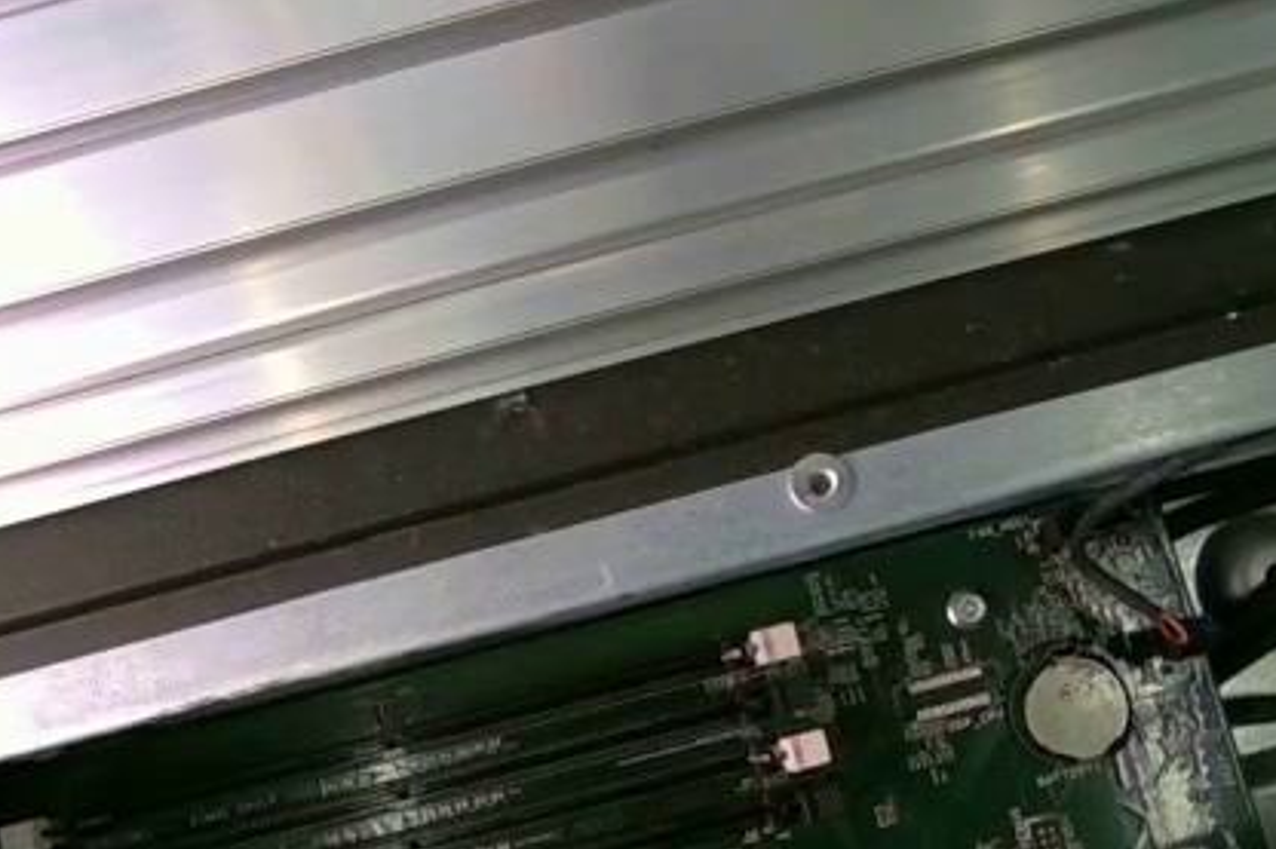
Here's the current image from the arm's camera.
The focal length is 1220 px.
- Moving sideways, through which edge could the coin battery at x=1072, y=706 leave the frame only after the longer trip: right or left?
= left
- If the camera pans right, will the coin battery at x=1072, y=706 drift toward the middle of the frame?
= yes
